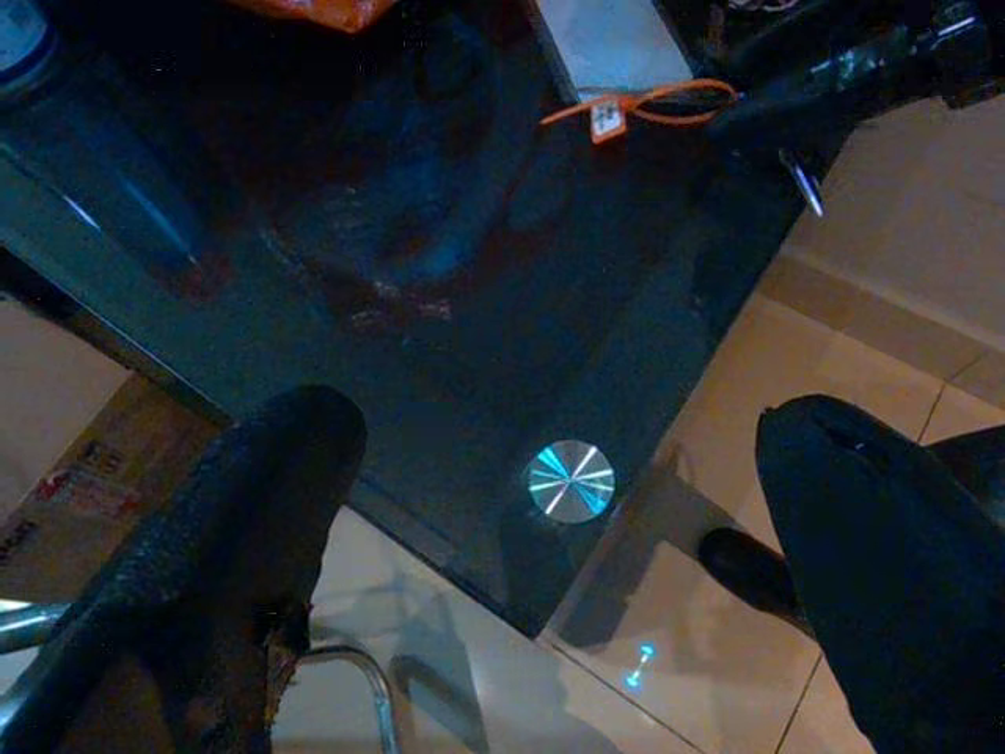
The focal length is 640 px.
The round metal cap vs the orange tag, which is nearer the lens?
round metal cap
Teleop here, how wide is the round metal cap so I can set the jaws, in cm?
2.9
